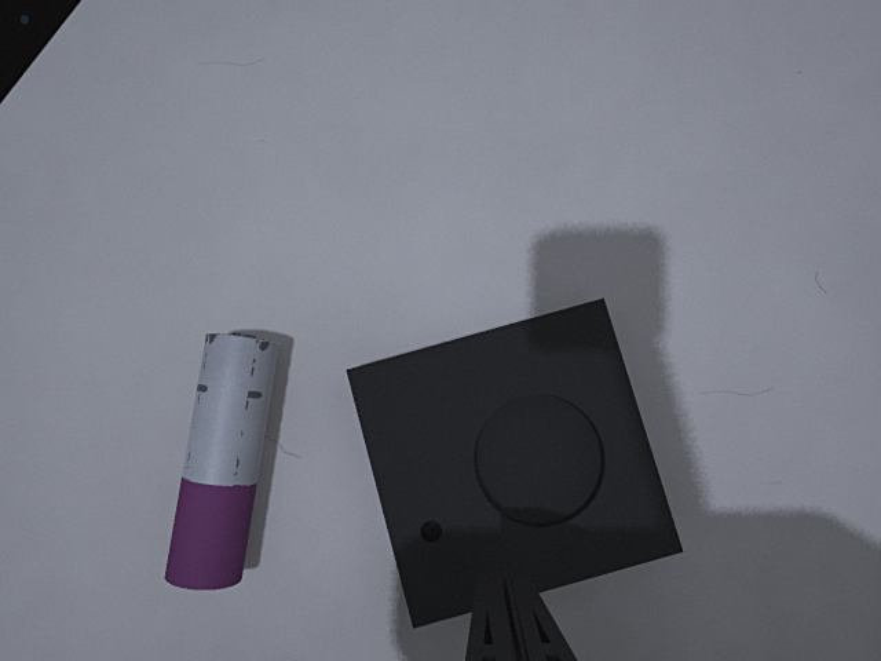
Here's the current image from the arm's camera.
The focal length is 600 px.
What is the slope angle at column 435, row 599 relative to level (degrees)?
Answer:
0°.
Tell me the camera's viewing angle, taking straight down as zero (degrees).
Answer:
6°.
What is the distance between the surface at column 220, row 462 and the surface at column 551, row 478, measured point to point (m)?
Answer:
0.09 meters.
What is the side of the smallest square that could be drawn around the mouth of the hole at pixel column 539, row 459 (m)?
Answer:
0.04 meters.
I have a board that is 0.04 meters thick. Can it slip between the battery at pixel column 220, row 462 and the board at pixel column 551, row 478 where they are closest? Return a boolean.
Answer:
False
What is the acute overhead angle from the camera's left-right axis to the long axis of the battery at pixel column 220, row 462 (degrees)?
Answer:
83°.
